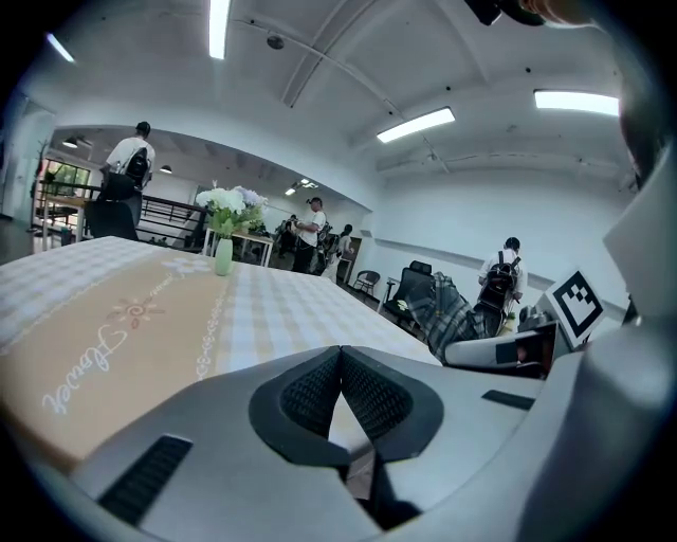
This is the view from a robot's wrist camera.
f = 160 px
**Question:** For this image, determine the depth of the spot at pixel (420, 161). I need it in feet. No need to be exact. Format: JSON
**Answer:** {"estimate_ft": 10}

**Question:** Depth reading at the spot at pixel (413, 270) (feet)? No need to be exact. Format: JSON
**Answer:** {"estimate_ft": 8}

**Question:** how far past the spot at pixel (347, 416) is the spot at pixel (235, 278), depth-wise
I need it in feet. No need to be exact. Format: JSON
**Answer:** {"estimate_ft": 1}

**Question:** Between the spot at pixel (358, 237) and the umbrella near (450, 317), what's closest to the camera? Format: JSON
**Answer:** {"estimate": "umbrella near (450, 317)"}

